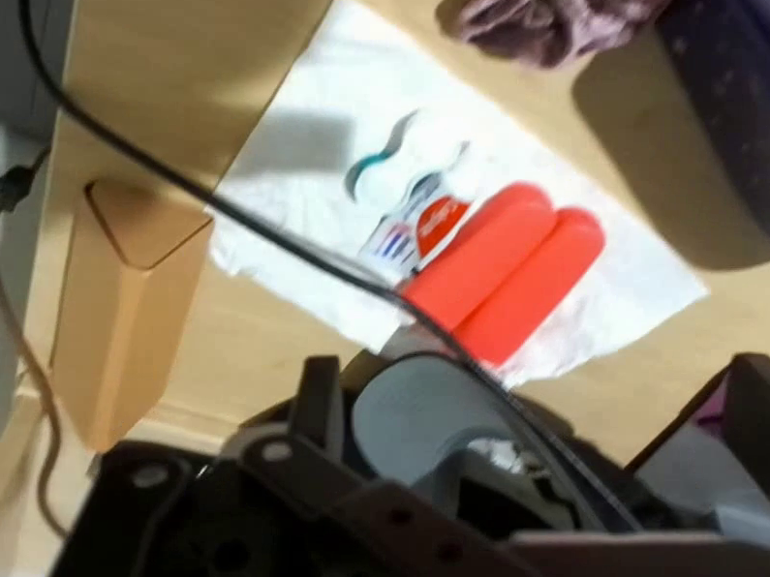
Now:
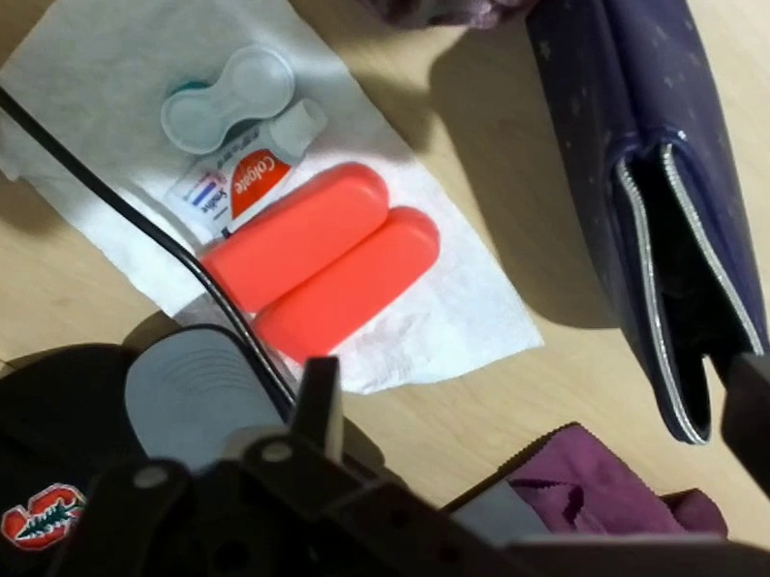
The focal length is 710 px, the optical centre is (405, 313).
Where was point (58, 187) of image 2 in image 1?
[270, 271]
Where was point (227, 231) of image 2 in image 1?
[415, 270]
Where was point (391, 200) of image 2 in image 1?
[554, 206]
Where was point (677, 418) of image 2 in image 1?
out of view
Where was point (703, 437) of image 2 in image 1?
out of view
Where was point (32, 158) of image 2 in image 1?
[248, 252]
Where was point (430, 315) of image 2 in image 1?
[601, 293]
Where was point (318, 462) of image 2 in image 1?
on the gripper
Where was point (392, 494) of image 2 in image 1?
on the gripper
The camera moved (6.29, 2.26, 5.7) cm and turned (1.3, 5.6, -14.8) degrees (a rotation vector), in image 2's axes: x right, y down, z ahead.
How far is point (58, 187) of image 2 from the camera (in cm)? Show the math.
Same point in image 1: (270, 271)
Lens distortion: small
Corrected for the turn = (270, 271) rotated by (-1.3, -5.6, 14.8) degrees = (211, 243)
Parallax in x = 211 - 58 = 153 px
Pixels from centre = 211 - 405 = -194 px
Depth = (focal length * move right - pixels from centre * move ahead) / parallax = (710 * 6.29 - (-194) * 5.7) / 153 = (4465.9 - (-1105.8)) / 153 = 5571.7 / 153 = 36.4 cm
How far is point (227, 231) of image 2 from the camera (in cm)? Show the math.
Same point in image 1: (415, 270)
Lens distortion: small
Corrected for the turn = (415, 270) rotated by (-1.3, -5.6, 14.8) degrees = (355, 281)
Parallax in x = 355 - 227 = 128 px
Pixels from centre = 355 - 405 = -50 px
Depth = (focal length * move right - pixels from centre * move ahead) / parallax = (710 * 6.29 - (-50) * 5.7) / 128 = (4465.9 - (-285)) / 128 = 4750.9 / 128 = 37.1 cm
